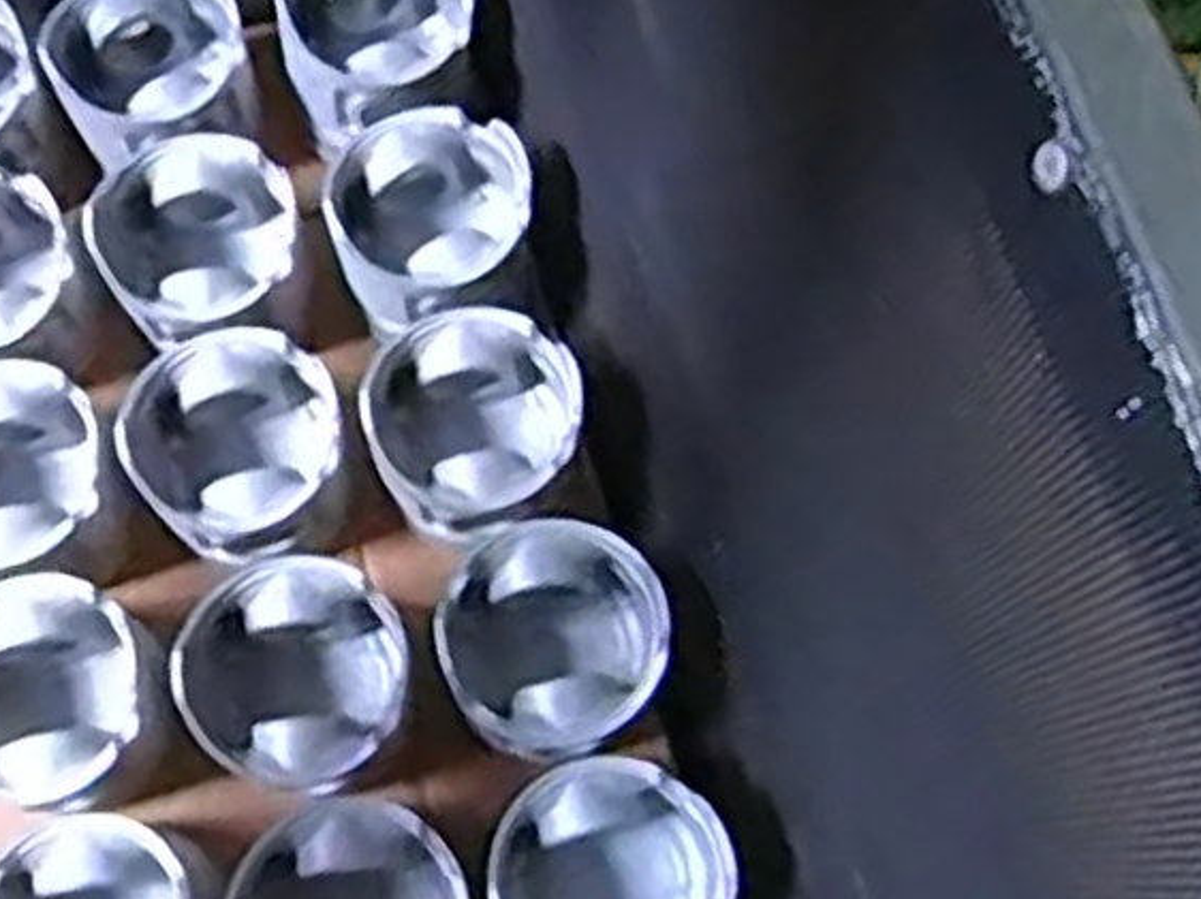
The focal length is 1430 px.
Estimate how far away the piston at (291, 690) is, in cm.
61.7
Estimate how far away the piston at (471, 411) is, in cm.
64.5
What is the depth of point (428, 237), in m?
0.64
